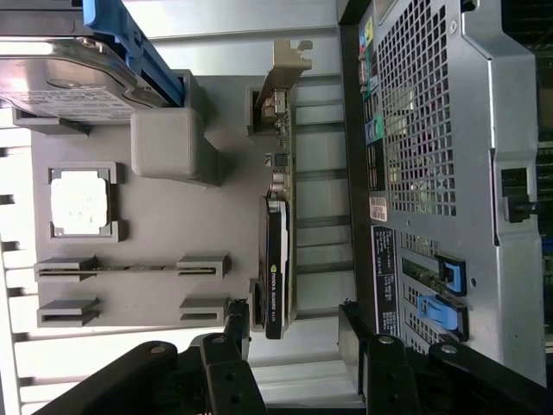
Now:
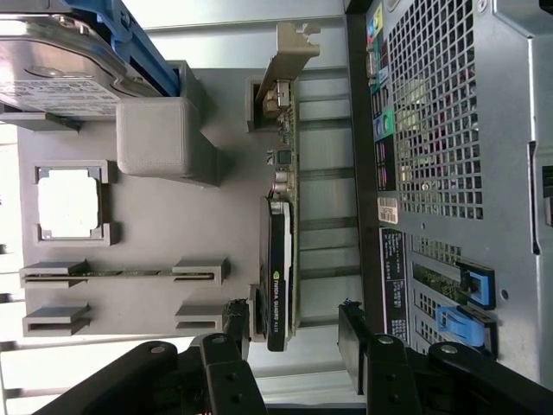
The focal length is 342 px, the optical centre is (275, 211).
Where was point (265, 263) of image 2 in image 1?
[263, 258]
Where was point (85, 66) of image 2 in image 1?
[101, 78]
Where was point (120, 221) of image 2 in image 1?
[127, 219]
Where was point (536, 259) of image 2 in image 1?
[496, 250]
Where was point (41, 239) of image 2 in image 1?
[54, 236]
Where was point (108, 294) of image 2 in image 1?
[116, 288]
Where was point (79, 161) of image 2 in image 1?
[89, 162]
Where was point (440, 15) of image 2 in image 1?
[420, 33]
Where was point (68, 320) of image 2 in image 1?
[79, 312]
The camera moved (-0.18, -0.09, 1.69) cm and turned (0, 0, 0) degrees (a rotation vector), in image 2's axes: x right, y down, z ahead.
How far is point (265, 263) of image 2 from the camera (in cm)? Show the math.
Match in image 1: (263, 258)
Lens distortion: small
With the camera's turn undone = (263, 258) rotated by (0, 0, 0) degrees = (263, 258)
Disparity in y = 258 - 263 = -5 px, too small to triangulate
Estimated depth ≈ 20.2 cm
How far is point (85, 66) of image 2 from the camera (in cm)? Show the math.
Match in image 1: (101, 78)
Lens distortion: small
With the camera's turn undone = (101, 78) rotated by (0, 0, 0) degrees = (101, 78)
Disparity in x = 101 - 85 = 16 px
Pixels from centre = 101 - 275 = -174 px
Depth = (focal length × move right - pixels from centre × move ahead) / disparity = (342 × (-0.18) - (-174) × 1.69) / 16 = (-61.56 - (-294.06)) / 16 = 232.5 / 16 = 14.5 cm
